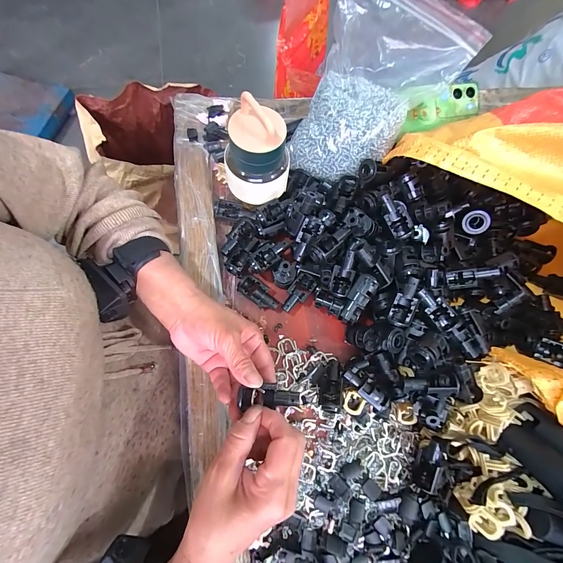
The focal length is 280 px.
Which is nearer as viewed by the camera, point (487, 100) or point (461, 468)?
point (461, 468)

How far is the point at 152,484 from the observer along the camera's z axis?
0.957ft

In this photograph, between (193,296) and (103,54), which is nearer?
(193,296)

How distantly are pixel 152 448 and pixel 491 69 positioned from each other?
1.19 m

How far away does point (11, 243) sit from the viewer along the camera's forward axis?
19.8cm

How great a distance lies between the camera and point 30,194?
233 mm

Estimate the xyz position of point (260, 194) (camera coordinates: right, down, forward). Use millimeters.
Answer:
(-25, -105, 335)

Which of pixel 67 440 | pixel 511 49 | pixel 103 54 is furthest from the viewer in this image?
pixel 103 54

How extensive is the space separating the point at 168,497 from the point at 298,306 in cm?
27.2

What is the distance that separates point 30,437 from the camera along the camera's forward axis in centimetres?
16.4

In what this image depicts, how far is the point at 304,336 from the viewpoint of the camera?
1.101ft

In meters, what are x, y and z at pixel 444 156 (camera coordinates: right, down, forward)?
(0.165, -0.126, 0.278)

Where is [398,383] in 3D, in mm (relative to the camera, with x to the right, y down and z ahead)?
(135, 117, 317)

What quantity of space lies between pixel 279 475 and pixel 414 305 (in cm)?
20.7

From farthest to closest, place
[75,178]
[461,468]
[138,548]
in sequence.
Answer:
[461,468] → [75,178] → [138,548]

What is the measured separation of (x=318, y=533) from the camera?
274mm

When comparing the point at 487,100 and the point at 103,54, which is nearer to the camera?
the point at 487,100

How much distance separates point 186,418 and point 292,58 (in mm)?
703

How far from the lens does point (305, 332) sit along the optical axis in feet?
1.11

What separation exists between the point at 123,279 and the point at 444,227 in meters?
0.36

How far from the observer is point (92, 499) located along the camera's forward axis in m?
0.23

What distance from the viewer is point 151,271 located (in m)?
0.27

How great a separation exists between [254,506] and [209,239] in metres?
0.27
